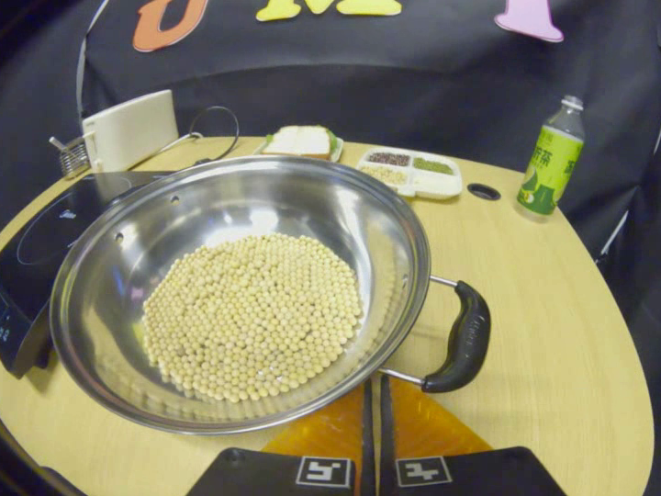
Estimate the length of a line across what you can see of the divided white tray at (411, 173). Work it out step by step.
Physical size: about 15.9 cm
Edge pixels: (356, 165), (462, 182)
Apparent size = sqrt((462 - 356)^2 + (182 - 165)^2) = 107 px
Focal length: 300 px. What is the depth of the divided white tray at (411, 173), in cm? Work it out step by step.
Distance = focal length * physical size / apparent size = 300 * 15.9 / 107 = 44.6 cm
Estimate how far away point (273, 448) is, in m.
0.078
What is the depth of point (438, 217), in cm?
34.8
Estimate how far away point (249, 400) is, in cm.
14.3
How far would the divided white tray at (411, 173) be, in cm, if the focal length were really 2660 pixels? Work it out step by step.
Distance = focal length * physical size / apparent size = 2660 * 15.9 / 107 = 395.3 cm
